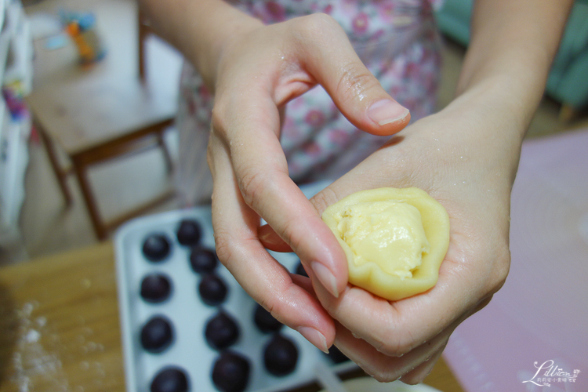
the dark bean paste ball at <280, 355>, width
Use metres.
Something like 0.03 m.
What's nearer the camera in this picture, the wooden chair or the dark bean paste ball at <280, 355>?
That's the dark bean paste ball.
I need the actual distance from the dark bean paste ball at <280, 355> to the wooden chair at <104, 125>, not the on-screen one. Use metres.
My estimate is 0.53 m.
